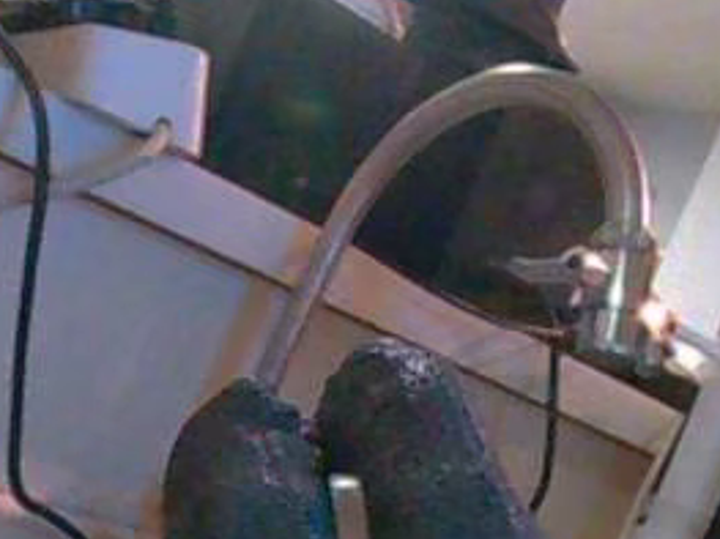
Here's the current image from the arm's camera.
How much is the distance from the point at (113, 343) to the point at (231, 324)?
[1] 0.071 m
[2] 0.018 m
[3] 0.036 m
1
From this vantage point, how far off is the point at (228, 72)?
[1] 1.391 m
[2] 0.690 m
2
Distance from camera: which is greater, the point at (288, 69) or the point at (231, 324)?
[1] the point at (288, 69)
[2] the point at (231, 324)
1
I want to know how far the point at (113, 343) is from the camera.
[1] 0.985 m
[2] 0.576 m
[3] 1.684 m
2
